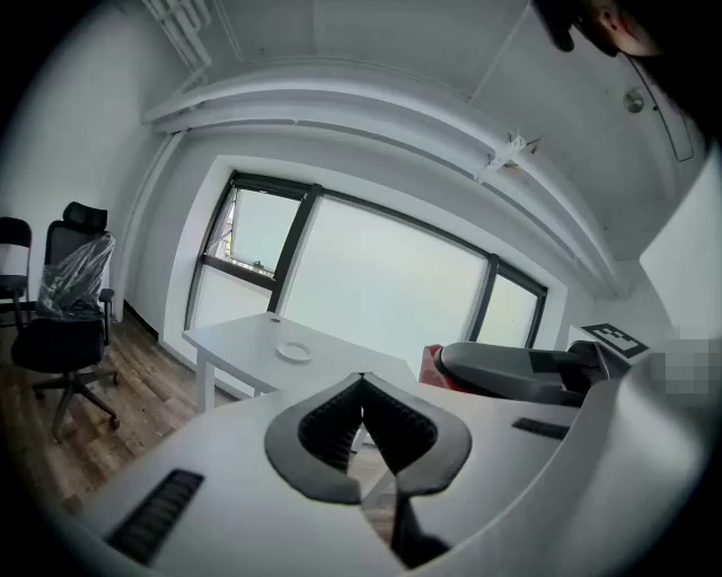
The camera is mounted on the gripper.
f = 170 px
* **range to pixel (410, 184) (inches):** 38.8
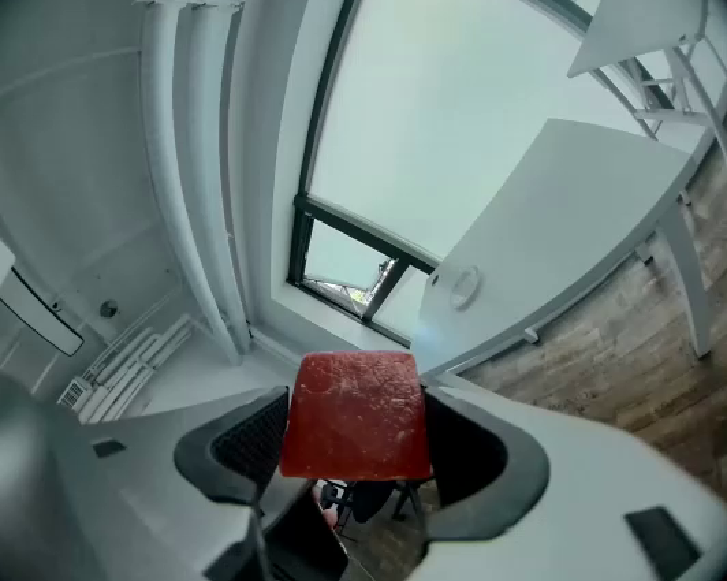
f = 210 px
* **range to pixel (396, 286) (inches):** 64.4
